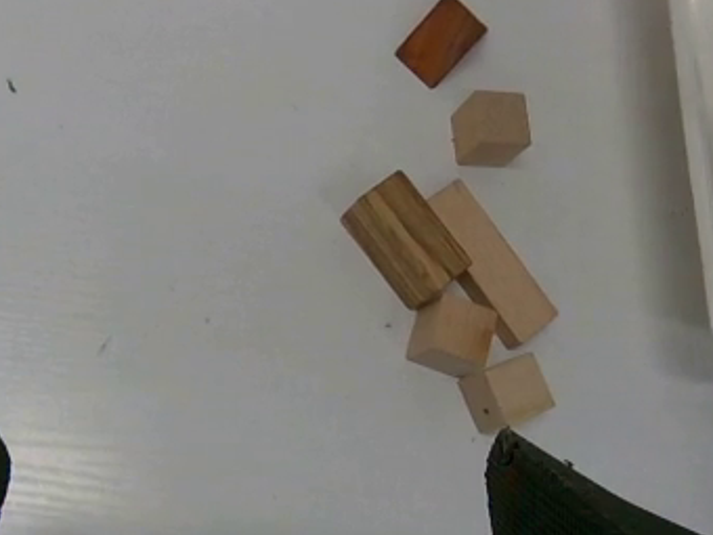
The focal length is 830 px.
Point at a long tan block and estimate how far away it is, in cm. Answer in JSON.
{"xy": [495, 280], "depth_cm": 42.5}
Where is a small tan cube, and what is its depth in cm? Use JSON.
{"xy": [506, 395], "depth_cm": 39.6}
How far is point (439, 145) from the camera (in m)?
0.450
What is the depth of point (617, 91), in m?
0.491
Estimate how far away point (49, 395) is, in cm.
36.9
